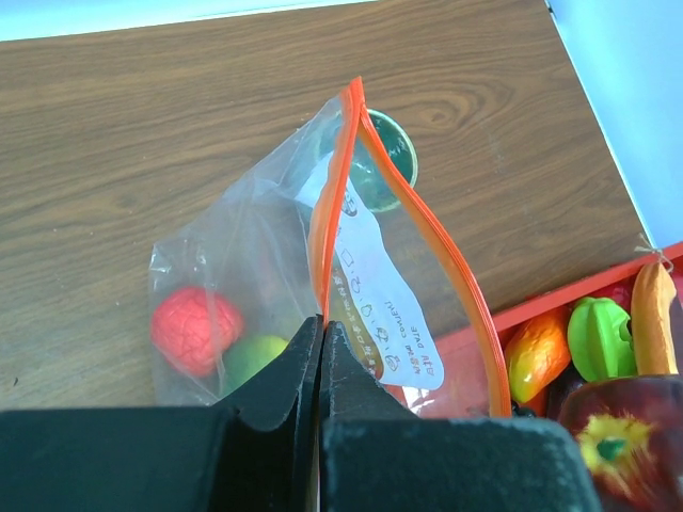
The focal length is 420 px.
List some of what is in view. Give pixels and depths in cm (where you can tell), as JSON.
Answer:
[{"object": "bag", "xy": [257, 256]}, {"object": "red fruit", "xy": [191, 330], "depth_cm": 30.9}, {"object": "white label", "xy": [379, 309]}, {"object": "zipper", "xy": [427, 235]}, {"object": "green fruit", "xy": [253, 358]}]

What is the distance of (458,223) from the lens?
0.464 metres

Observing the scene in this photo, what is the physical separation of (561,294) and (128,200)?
40.3 cm

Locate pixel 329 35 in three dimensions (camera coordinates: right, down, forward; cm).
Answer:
(-2.1, -24.5, 45.3)

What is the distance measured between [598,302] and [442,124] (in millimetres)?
253

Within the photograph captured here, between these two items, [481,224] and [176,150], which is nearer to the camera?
[176,150]

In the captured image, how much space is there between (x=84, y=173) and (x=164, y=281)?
11.2 centimetres

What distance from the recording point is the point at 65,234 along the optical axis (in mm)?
333

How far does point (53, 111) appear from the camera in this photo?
0.346 m

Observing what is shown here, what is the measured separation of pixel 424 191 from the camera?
456 millimetres

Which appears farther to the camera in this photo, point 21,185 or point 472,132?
point 472,132

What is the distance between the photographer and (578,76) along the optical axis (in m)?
0.587

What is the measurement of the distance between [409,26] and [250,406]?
1.730ft

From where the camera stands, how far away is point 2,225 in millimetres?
320

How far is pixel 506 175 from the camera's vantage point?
19.73 inches

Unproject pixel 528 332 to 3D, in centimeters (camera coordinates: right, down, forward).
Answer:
(18.3, 7.4, 42.1)

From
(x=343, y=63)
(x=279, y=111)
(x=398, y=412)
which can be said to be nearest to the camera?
(x=398, y=412)

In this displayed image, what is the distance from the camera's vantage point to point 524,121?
0.529m
